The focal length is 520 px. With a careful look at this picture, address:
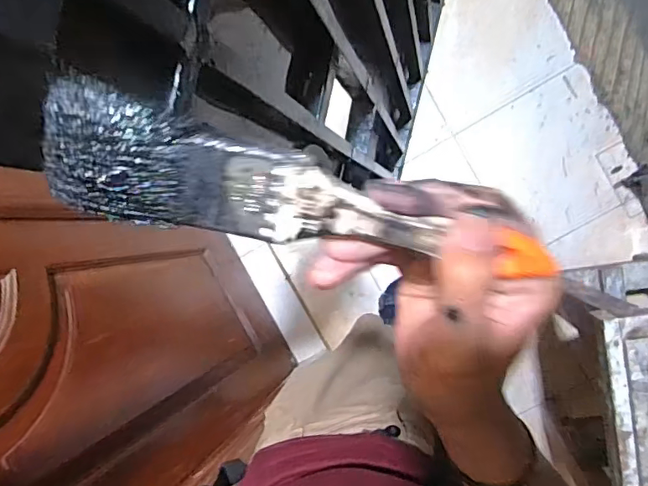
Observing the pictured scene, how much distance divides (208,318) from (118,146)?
1.170 meters

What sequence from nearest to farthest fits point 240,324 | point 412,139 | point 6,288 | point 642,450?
1. point 642,450
2. point 6,288
3. point 240,324
4. point 412,139

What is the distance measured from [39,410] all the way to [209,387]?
411 mm

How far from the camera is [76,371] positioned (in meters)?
0.846

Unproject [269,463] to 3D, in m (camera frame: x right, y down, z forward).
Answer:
(-0.056, 0.238, 0.554)

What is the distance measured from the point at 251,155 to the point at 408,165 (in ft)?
4.473

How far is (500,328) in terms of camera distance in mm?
213

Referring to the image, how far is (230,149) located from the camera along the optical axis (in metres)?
0.178

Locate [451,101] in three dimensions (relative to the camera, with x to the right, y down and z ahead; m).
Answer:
(0.371, -0.404, 1.470)

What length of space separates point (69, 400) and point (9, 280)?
0.193m

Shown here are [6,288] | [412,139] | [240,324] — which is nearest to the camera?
[6,288]

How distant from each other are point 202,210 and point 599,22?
162.2cm

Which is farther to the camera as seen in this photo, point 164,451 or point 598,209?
point 598,209

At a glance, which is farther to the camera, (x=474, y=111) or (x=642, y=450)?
(x=474, y=111)

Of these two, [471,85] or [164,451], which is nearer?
[164,451]

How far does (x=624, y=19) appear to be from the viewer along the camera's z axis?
4.677 ft

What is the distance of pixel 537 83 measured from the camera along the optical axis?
1412 mm

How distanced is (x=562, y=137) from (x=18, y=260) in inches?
51.01

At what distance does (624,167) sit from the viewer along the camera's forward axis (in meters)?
1.356

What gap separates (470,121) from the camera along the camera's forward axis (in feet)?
4.796

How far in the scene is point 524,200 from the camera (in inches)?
56.56

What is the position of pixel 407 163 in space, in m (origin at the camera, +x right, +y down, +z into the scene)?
(0.252, -0.230, 1.507)

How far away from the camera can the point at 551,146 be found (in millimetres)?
1407
